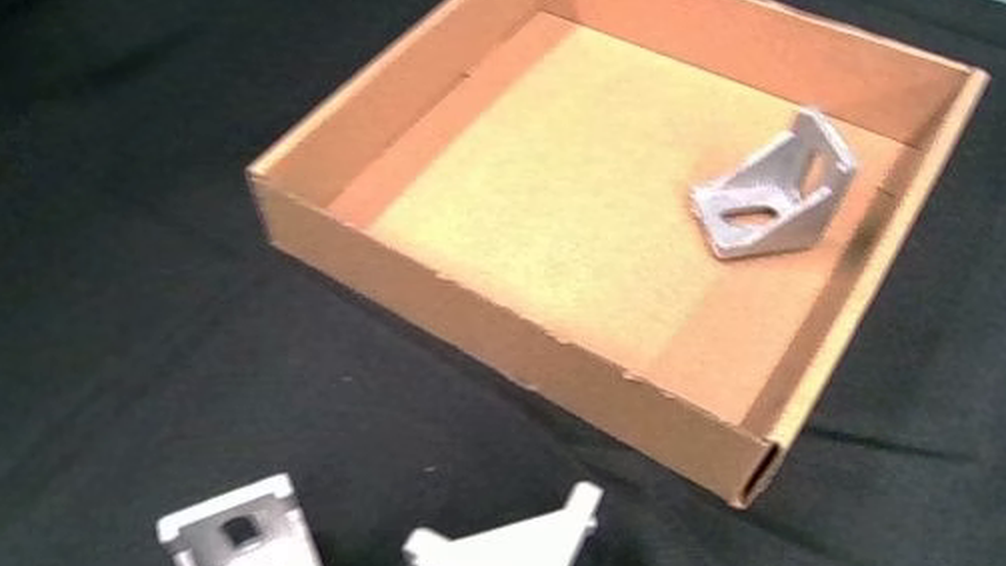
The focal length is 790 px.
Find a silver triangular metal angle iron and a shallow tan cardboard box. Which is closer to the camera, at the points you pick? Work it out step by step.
Silver triangular metal angle iron: at (507, 565), depth: about 20.2 cm
Shallow tan cardboard box: at (477, 323), depth: about 25.9 cm
Depths: 20.2 < 25.9
Answer: silver triangular metal angle iron
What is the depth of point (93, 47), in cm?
39.8
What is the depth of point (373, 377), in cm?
27.6
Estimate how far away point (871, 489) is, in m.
0.25
